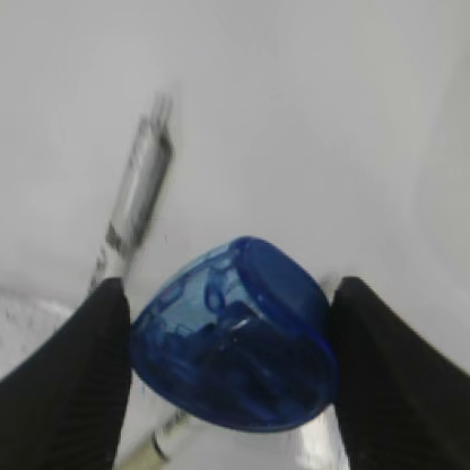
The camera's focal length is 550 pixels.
(1) How far would my fingertips travel in a straight line to get to the blue pencil sharpener near (235, 333) (mm)?
Solution: 19mm
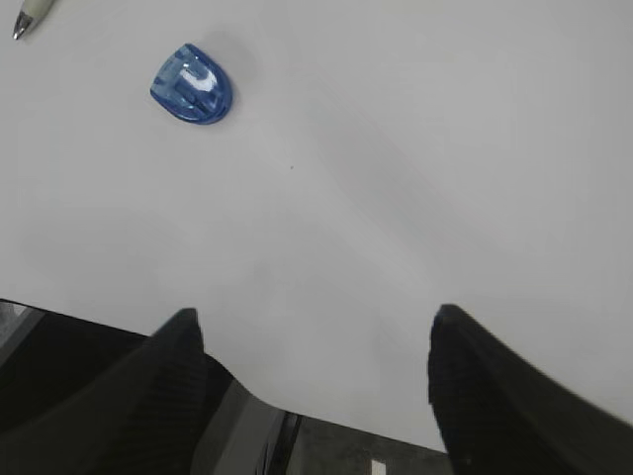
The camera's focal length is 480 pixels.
(2) How far would my fingertips travel in a straight line to get to the blue sharpener near (193, 83) (mm)?
Solution: 184mm
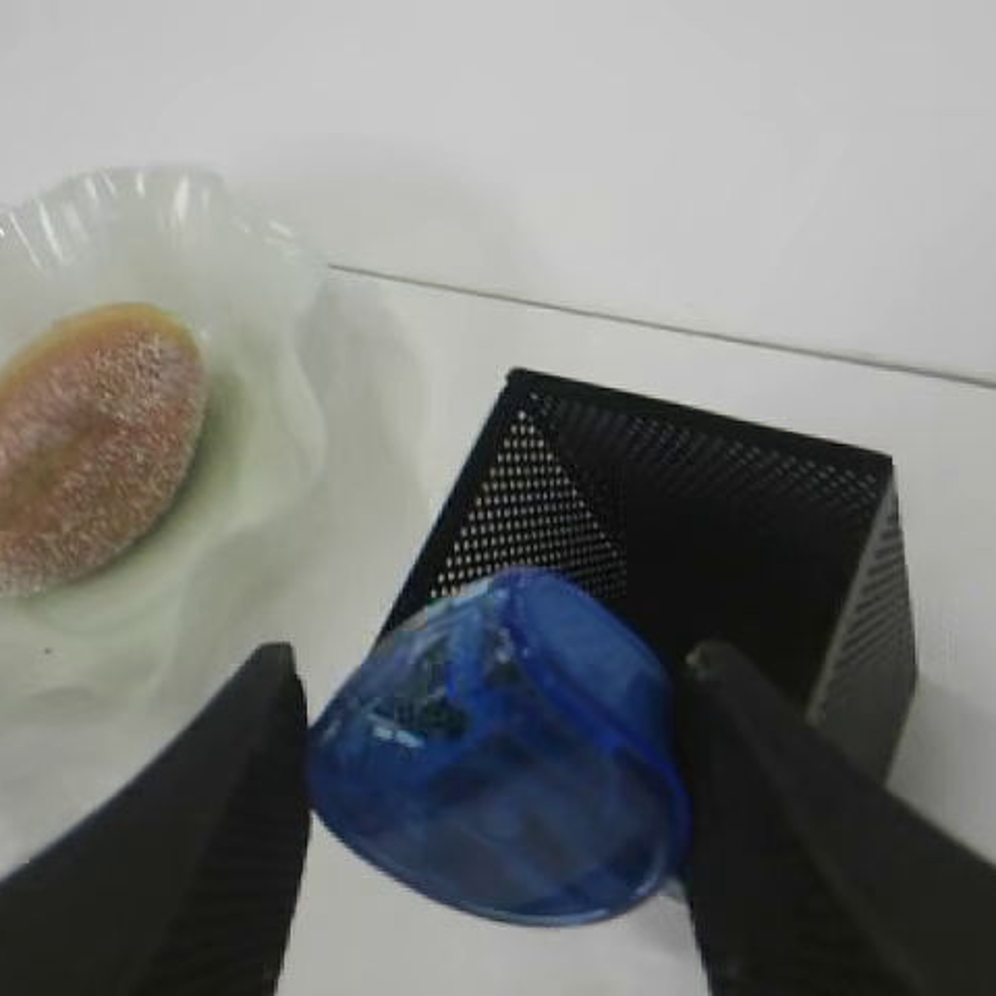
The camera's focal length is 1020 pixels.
(3) How far would my fingertips travel in a straight line to get to the sharpener near (505, 750) (mm)?
Solution: 18mm
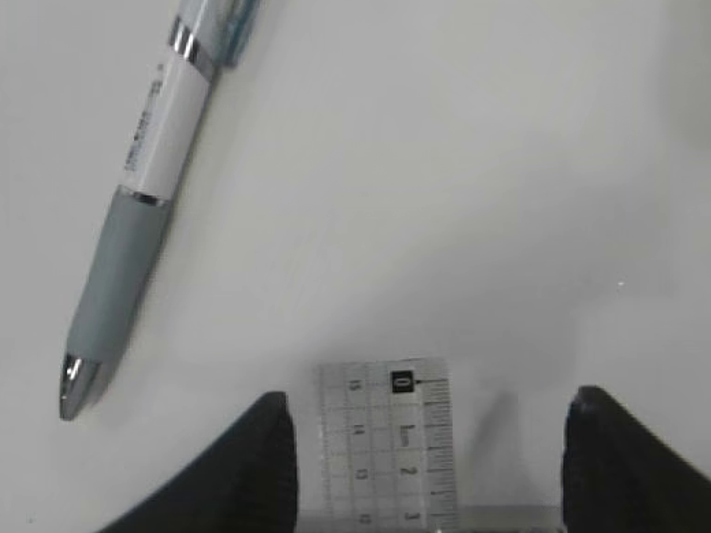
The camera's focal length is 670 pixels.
(4) How far would my fingertips travel in a straight line to get to the ruler near (390, 492) (mm)?
Solution: 47mm
